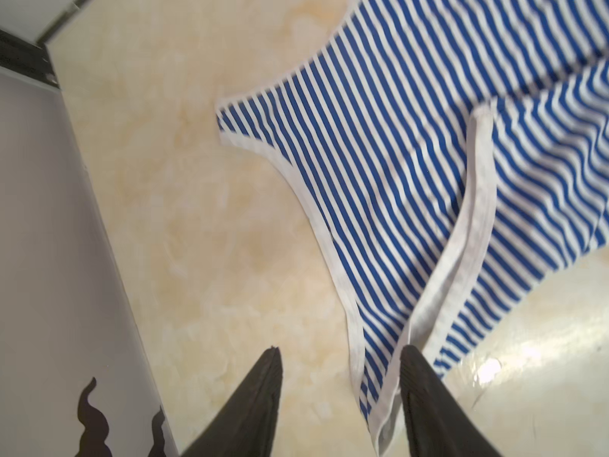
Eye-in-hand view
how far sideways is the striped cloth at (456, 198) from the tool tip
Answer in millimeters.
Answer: 92 right
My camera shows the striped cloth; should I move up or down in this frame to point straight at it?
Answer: up
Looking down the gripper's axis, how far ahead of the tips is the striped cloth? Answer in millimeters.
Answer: 118
